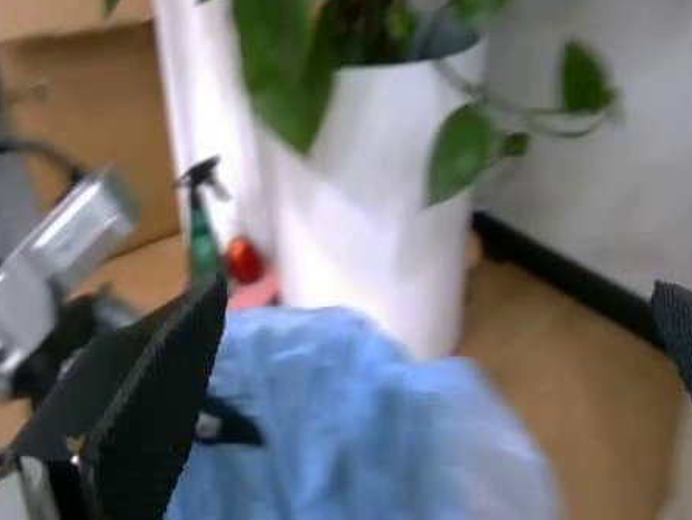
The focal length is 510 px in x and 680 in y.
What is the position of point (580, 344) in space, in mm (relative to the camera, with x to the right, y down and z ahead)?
(439, 119, 907)

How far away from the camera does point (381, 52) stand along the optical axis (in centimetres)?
68.5

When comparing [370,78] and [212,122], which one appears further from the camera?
[212,122]

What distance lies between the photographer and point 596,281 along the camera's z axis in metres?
0.954

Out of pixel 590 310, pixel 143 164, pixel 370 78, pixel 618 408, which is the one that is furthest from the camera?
pixel 143 164

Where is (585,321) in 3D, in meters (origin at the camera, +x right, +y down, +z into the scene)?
(0.471, 0.091, 0.954)

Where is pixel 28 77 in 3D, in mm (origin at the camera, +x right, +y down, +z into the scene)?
(-633, -273, 1066)

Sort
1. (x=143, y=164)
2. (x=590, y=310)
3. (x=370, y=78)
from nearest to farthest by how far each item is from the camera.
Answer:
(x=370, y=78) < (x=590, y=310) < (x=143, y=164)

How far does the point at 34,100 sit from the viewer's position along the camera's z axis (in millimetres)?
1082

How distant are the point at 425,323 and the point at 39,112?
33.89 inches

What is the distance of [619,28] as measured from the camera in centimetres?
81.6

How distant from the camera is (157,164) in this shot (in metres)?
1.251

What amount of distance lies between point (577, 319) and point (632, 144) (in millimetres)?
268

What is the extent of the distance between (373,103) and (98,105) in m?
0.753

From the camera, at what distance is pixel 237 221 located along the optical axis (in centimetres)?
109.1

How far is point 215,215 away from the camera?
105.4 centimetres

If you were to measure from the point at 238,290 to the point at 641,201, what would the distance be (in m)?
0.799

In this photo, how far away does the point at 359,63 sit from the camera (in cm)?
68.0

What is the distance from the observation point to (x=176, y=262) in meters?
1.246

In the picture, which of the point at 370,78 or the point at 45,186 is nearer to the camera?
the point at 370,78

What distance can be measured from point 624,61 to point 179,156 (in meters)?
0.882

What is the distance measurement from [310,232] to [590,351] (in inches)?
21.29

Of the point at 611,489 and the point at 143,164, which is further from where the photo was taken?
the point at 143,164
